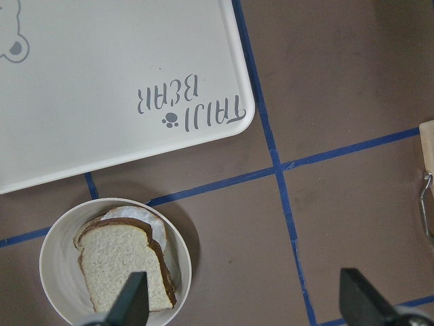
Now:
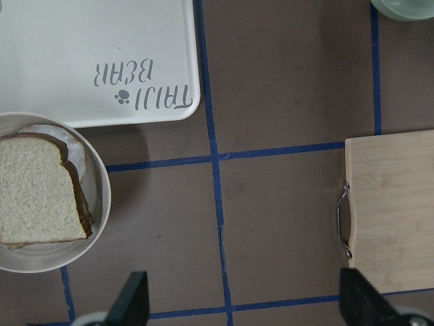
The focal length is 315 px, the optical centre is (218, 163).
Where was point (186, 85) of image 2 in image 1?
[236, 95]
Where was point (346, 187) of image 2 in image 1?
[429, 177]
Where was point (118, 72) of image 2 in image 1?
[162, 94]
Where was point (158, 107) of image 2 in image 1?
[210, 125]
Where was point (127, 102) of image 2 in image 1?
[176, 124]
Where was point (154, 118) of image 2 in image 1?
[208, 137]
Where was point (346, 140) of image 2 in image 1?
[421, 125]
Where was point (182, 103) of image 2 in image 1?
[235, 116]
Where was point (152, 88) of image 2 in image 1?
[200, 105]
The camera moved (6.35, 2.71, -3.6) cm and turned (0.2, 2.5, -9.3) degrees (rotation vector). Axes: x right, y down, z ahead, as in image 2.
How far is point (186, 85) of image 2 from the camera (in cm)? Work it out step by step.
In image 1: (236, 95)
Lens distortion: small
Without the rotation = (236, 95) rotated by (-0.2, -2.5, 9.3) degrees = (233, 99)
Disparity in x = 233 − 186 = 47 px
Pixels from centre = 233 − 218 = 15 px
Depth = (focal length × move right − pixels from centre × move ahead) ÷ disparity = (315 × 6.35 − 15 × (-3.6)) ÷ 47 = (2000.25 − (-54)) ÷ 47 = 2054.25 ÷ 47 = 43.7 cm
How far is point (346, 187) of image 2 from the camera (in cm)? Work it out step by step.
In image 1: (429, 177)
Lens distortion: small
Without the rotation = (429, 177) rotated by (-0.2, -2.5, 9.3) degrees = (405, 210)
Disparity in x = 405 − 346 = 59 px
Pixels from centre = 405 − 218 = 187 px
Depth = (focal length × move right − pixels from centre × move ahead) ÷ disparity = (315 × 6.35 − 187 × (-3.6)) ÷ 59 = (2000.25 − (-673.2)) ÷ 59 = 2673.45 ÷ 59 = 45.3 cm
